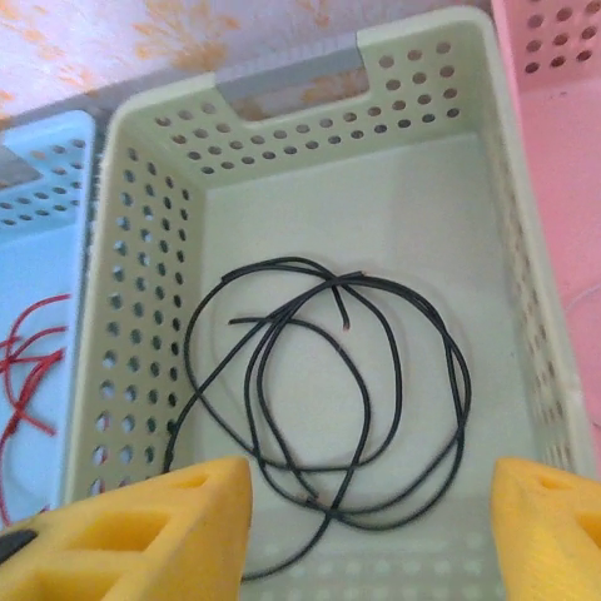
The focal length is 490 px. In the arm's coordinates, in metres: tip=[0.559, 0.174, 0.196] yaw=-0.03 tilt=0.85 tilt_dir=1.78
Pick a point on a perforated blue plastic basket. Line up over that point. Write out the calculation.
Perforated blue plastic basket: at (28, 174)
Where the gripper would land: (459, 480)
Error right in the picture ≈ -0.256 m
Error up in the picture ≈ 0.184 m
Picture right, in the arm's axes = (cos(yaw), sin(yaw)) = (cos(-0.03), sin(-0.03)) = (1.000, -0.030)
Picture up, in the arm's axes = (-sin(yaw), cos(yaw)) = (0.030, 1.000)
Move = error right · picture right + error up · picture up = -0.256 · (1.000, -0.030) + 0.184 · (0.030, 1.000) = (-0.250, 0.192) m
Target = tip + move = (0.559, 0.174) + (-0.250, 0.192) = (0.309, 0.366) m
Length of the move = √((-0.250)² + 0.192²) = 0.315 m
Lined up before the move (within 0.02 m)? 0.315 ≥ 0.02, so no
